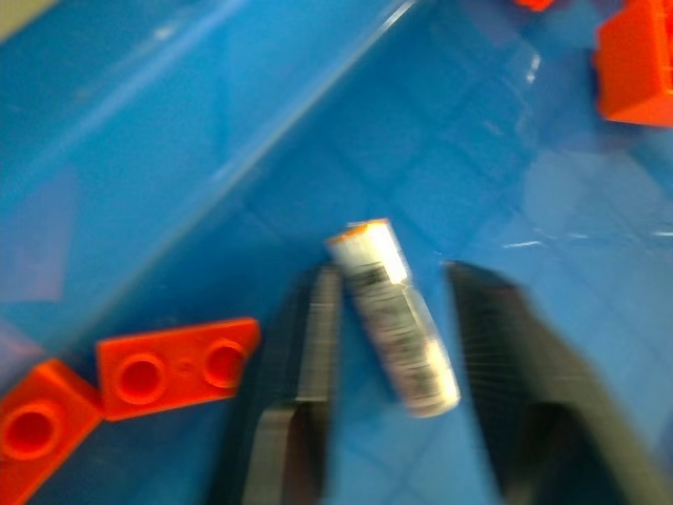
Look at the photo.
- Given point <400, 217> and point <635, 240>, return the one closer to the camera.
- Point <400, 217> is nearer.
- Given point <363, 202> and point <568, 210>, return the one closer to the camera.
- Point <363, 202> is nearer.
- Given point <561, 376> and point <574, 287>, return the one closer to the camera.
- Point <561, 376> is nearer.
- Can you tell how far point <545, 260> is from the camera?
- 0.135 meters, roughly.
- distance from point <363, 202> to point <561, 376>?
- Somewhere around 0.068 meters.
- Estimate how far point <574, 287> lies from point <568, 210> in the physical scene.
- About 0.026 meters, straight-line.
